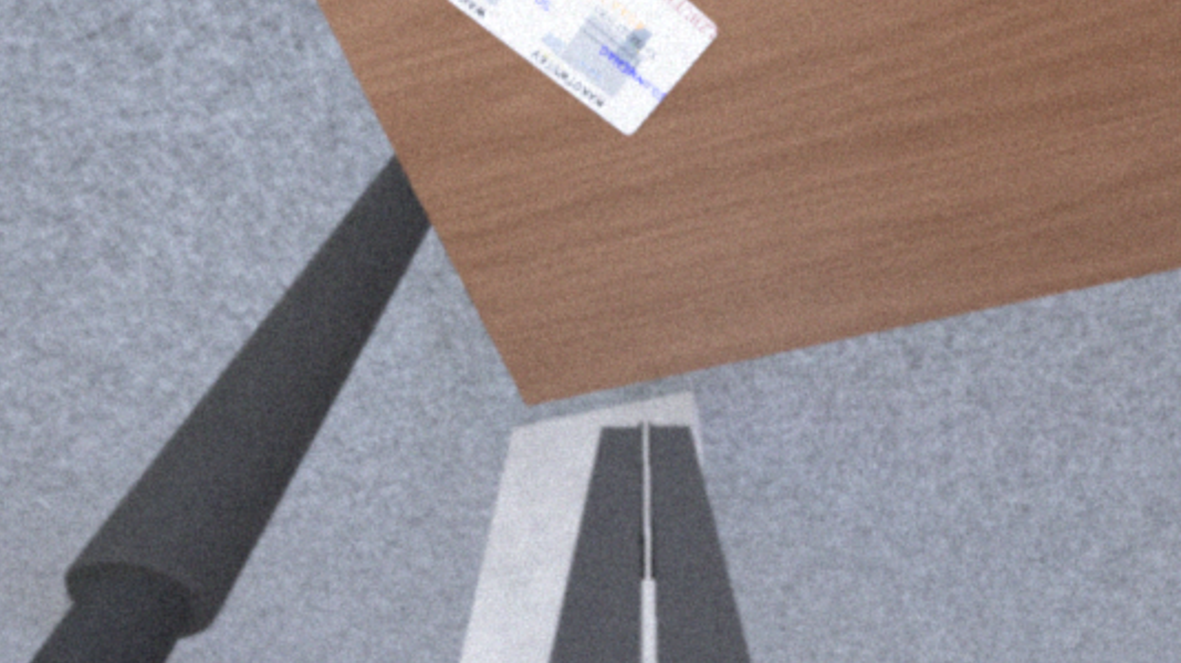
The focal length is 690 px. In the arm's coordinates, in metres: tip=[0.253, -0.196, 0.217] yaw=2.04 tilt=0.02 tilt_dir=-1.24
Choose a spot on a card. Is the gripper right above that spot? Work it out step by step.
Card: at (578, 3)
Spot straight below the gripper: (647, 129)
Gap right in the image ~ -0.025 m
Gap up in the image ~ 0.050 m
Image right, in the arm's axes = (cos(yaw), sin(yaw)) = (cos(2.04), sin(2.04)) = (-0.452, 0.892)
Image up, in the arm's axes = (-sin(yaw), cos(yaw)) = (-0.892, -0.452)
Move = gap right * image right + gap up * image up = -0.025 * (-0.452, 0.892) + 0.050 * (-0.892, -0.452) = (-0.033, -0.045) m
New position = tip + move = (0.253, -0.196) + (-0.033, -0.045) = (0.220, -0.241) m
Distance to move = sqrt((-0.033)**2 + (-0.045)**2) = 0.056 m
Lined up (within 0.02 m)? 0.056 >= 0.02, so no
